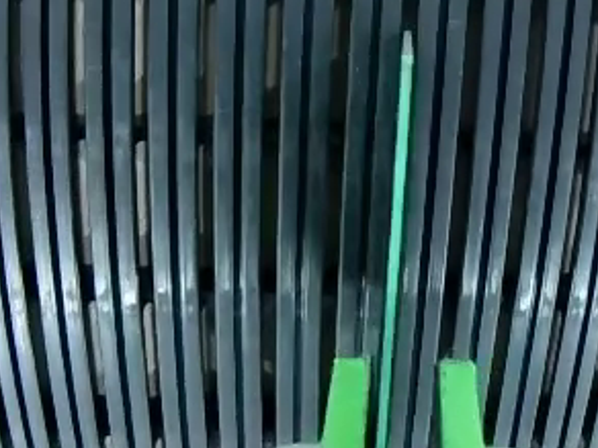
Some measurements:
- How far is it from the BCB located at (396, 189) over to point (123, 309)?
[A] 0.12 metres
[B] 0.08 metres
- [B]
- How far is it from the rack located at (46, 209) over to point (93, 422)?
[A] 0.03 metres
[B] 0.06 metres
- [B]
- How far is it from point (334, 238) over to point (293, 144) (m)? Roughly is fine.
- 0.03 metres
